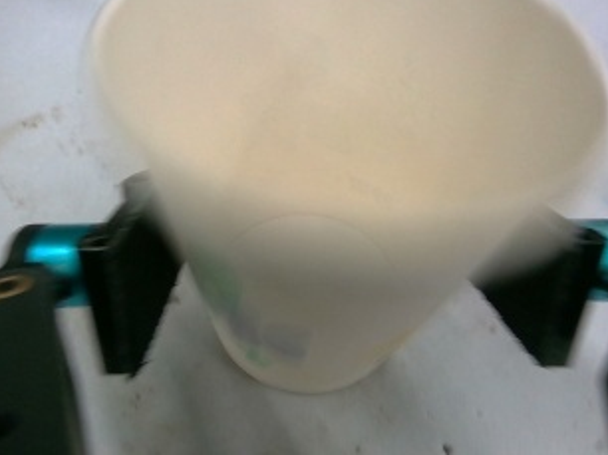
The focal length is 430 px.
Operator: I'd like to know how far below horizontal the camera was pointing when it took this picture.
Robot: 56 degrees
